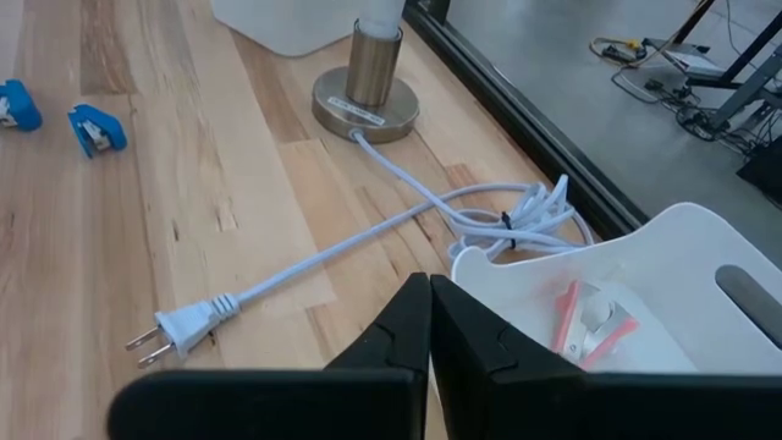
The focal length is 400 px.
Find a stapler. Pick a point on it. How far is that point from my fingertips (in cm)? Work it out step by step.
Where the fingertips would meet: at (430, 290), depth ≈ 10.9 cm
Stapler: at (95, 126), depth ≈ 27.5 cm
Ahead = object depth − fingertip depth = 27.5 − 10.9 = 16.6 cm
Right of the fingertips ≈ -21.7 cm
Down from the fingertips ≈ -8.6 cm
Total distance = √(ahead² + right² + down²) = √(16.6² + (-21.7)² + (-8.6)²) = 28.6 cm
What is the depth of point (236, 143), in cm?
31.4
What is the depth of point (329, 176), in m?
0.31
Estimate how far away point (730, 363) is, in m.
0.24
